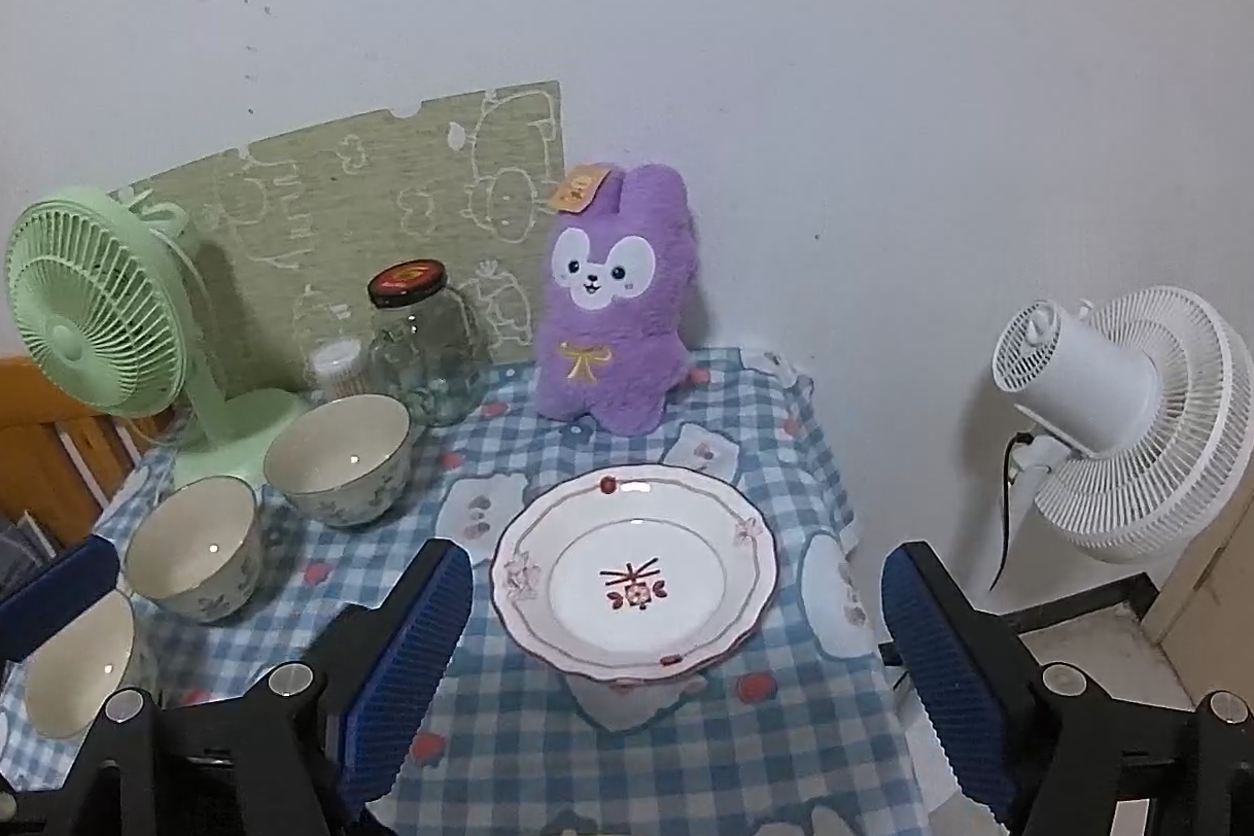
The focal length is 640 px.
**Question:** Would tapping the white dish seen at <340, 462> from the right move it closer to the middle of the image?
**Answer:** no

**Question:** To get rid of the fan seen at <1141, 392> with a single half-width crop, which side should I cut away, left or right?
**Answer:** right

